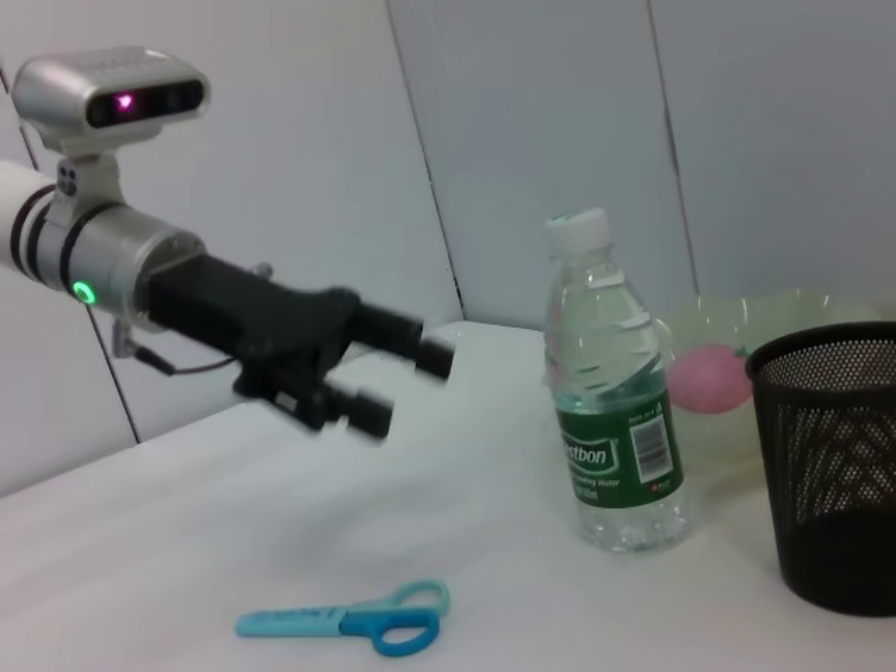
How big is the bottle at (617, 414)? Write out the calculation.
Real size ≈ 18.0 cm
Opposite edges: (571, 215), (648, 548)
Apparent size = sqrt((648 - 571)^2 + (548 - 215)^2) = 342 px
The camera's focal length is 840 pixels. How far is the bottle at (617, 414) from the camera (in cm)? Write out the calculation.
Distance from the camera = focal length * real size / apparent size = 840 * 18.0 / 342 = 44.2 cm
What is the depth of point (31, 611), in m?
0.56
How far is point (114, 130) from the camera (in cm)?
40.2
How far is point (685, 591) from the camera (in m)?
0.41
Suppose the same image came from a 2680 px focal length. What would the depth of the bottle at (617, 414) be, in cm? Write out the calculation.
Distance from the camera = focal length * real size / apparent size = 2680 * 18.0 / 342 = 141.1 cm
